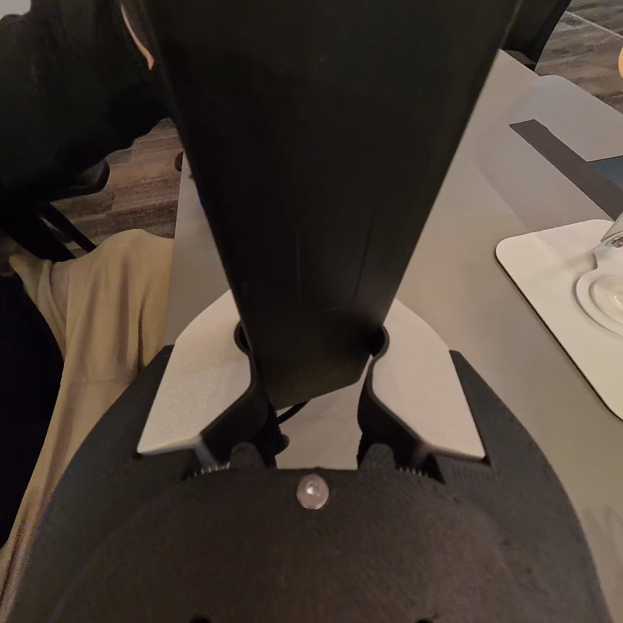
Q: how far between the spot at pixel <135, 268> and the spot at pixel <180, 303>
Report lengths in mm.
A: 102 mm
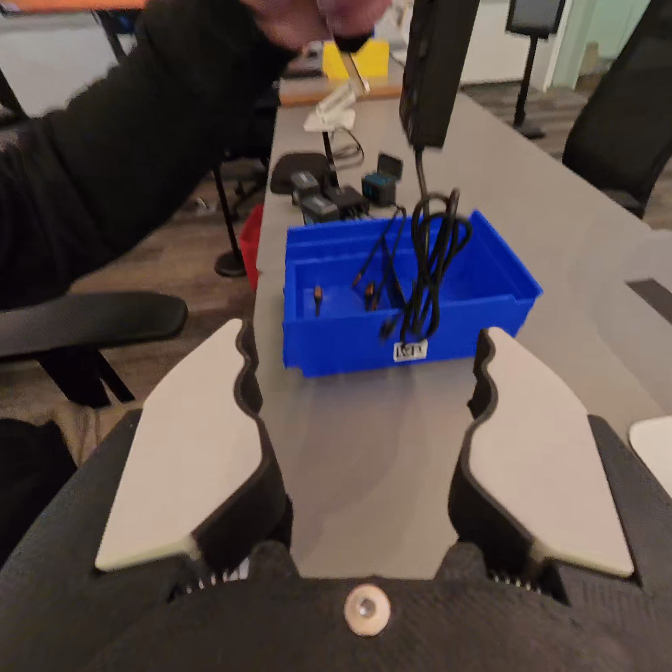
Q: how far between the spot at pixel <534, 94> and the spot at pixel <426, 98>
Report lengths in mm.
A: 5249 mm
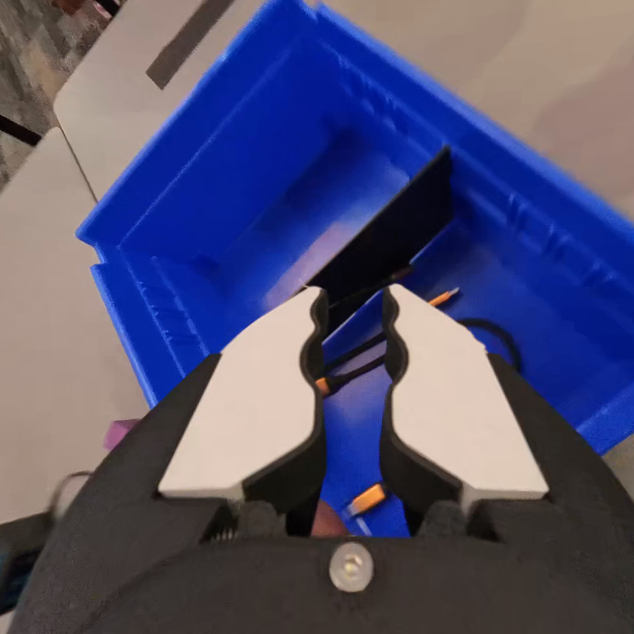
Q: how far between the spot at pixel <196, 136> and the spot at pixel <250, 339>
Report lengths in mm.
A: 207 mm
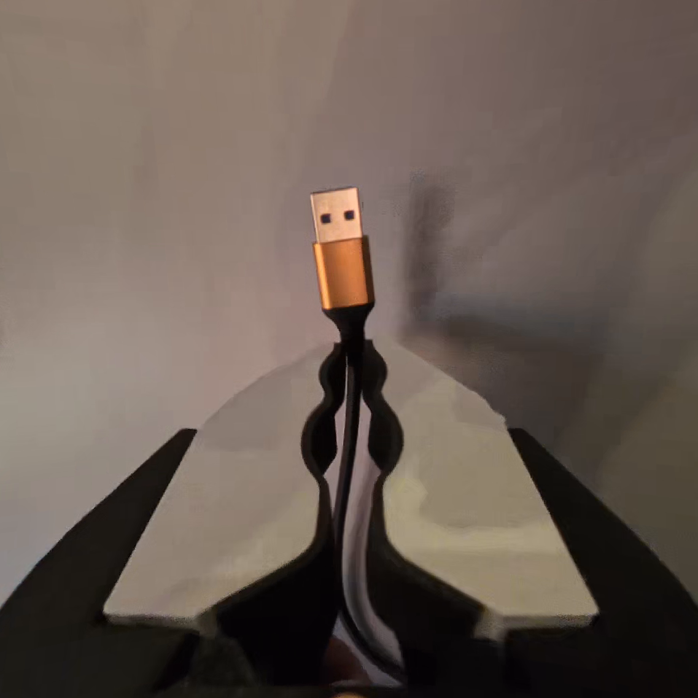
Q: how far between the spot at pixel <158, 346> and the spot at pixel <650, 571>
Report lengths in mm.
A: 189 mm
